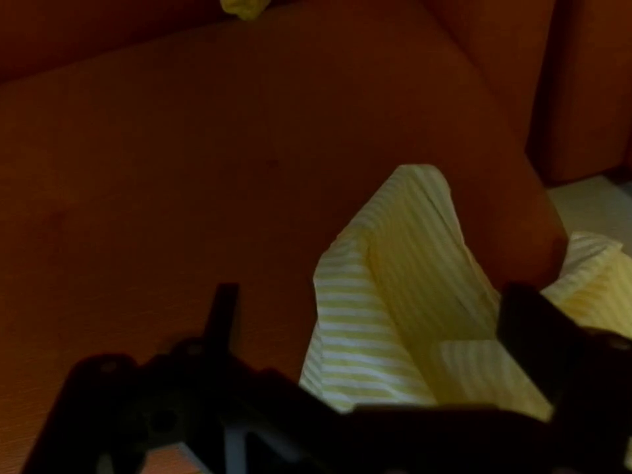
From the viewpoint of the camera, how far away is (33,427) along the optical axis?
0.317 meters

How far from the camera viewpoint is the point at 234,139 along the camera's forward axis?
1.378 feet

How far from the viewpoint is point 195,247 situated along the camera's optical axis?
0.364 meters

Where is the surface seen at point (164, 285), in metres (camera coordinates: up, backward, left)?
(-0.036, -0.351, 0.113)

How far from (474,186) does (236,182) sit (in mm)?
183

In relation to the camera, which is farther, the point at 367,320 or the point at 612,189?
the point at 612,189

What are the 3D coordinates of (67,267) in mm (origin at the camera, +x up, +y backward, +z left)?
(-24, -367, 195)

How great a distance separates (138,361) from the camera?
333 mm

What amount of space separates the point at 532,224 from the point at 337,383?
17.7cm

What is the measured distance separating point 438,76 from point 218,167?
208 mm

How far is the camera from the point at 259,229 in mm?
364

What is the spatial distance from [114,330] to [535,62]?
439 mm

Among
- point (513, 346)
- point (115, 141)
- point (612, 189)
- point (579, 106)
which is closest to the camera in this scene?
point (513, 346)

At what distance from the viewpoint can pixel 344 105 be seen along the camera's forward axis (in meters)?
0.424

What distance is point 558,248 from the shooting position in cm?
33.1

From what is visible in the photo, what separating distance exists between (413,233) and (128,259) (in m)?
0.215

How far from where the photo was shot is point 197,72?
1.611 ft

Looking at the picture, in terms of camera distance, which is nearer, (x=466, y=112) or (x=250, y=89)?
(x=466, y=112)

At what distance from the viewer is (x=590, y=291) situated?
289mm

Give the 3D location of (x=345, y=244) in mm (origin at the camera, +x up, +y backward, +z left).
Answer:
(-4, -284, -17)

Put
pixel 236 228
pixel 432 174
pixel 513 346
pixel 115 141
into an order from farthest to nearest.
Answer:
pixel 115 141
pixel 236 228
pixel 432 174
pixel 513 346

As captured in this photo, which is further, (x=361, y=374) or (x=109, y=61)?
(x=109, y=61)

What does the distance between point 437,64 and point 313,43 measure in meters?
0.126
